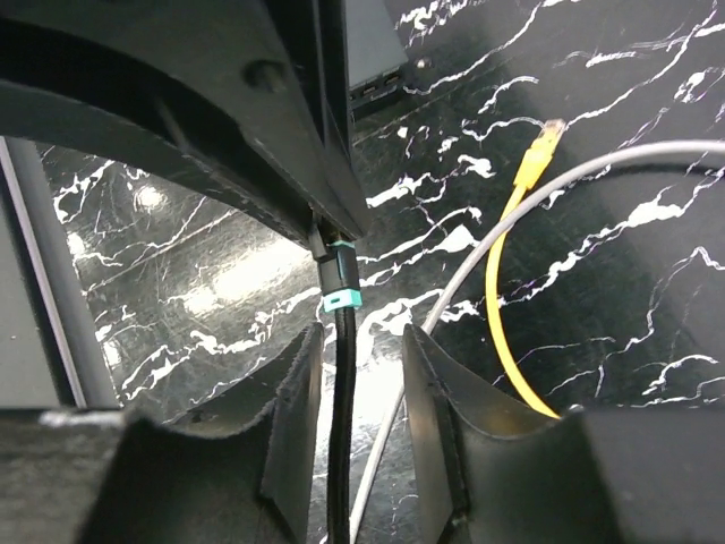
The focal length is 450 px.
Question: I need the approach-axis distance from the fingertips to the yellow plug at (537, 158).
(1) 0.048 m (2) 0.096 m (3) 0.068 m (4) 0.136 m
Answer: (4) 0.136 m

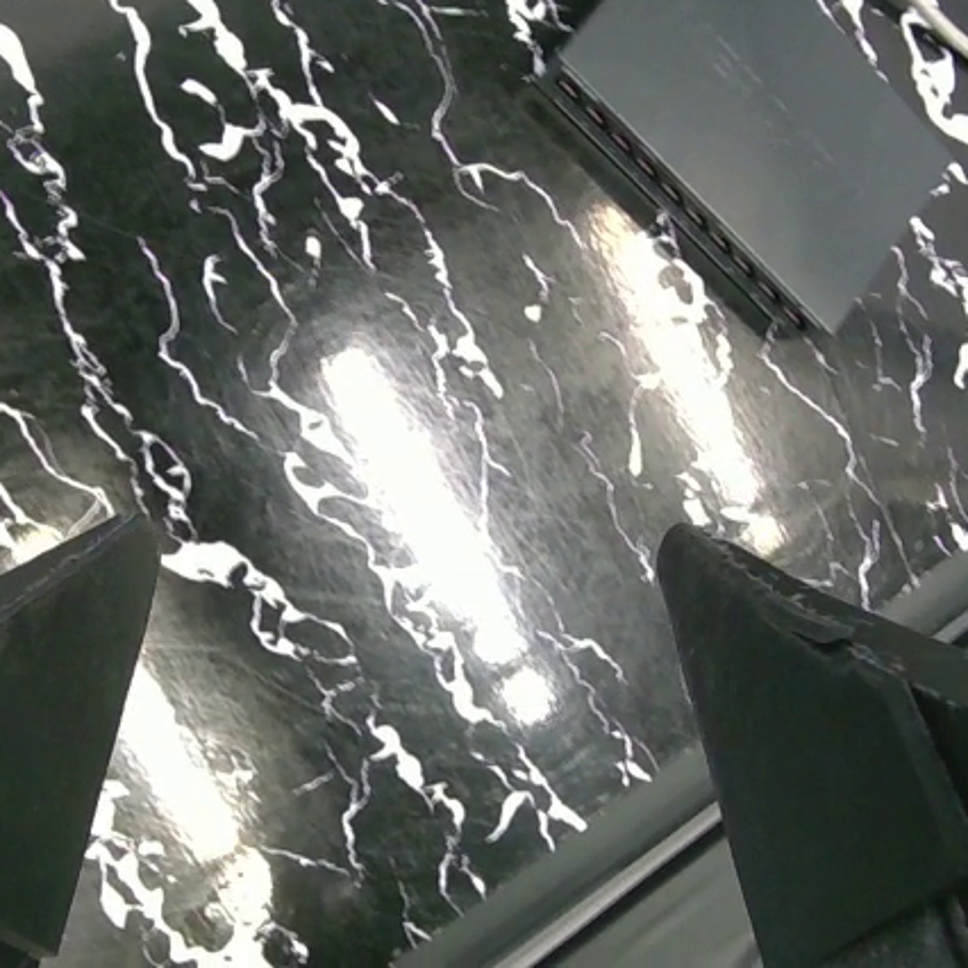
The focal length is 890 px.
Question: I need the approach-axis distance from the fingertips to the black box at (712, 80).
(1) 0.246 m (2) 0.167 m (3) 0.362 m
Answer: (1) 0.246 m

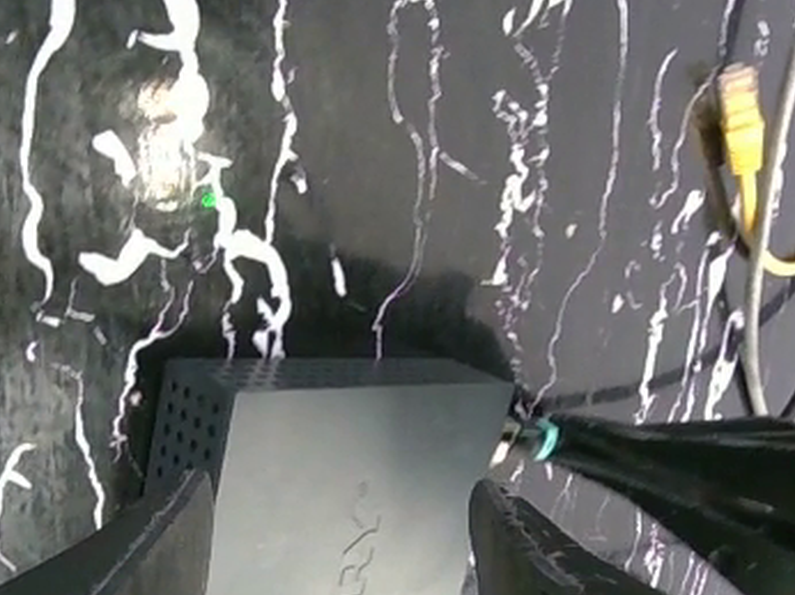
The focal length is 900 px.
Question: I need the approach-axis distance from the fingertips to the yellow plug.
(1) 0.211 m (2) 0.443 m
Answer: (1) 0.211 m

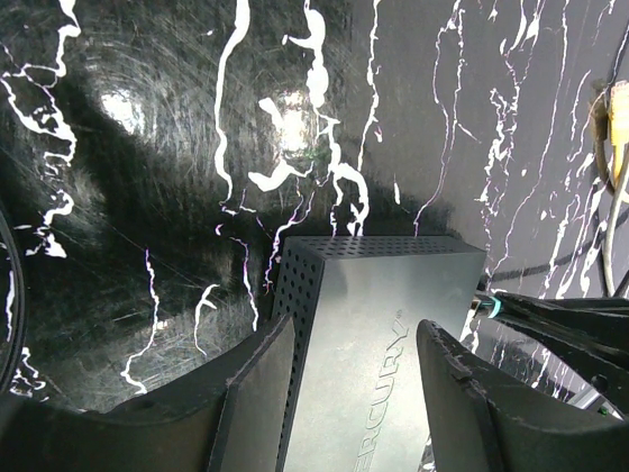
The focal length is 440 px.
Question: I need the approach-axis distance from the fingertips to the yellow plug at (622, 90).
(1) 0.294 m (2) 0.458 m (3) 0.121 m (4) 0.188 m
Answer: (4) 0.188 m

